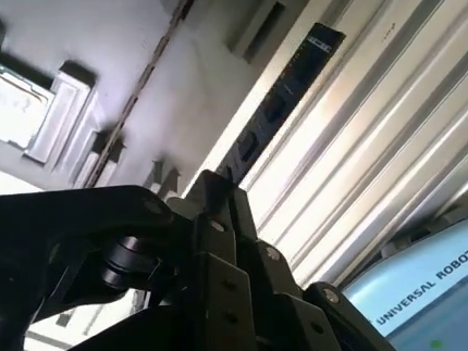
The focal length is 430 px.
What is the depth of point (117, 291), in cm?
10.6
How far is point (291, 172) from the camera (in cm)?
25.7
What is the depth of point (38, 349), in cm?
32.6
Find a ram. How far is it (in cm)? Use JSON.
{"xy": [296, 77], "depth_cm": 14.1}
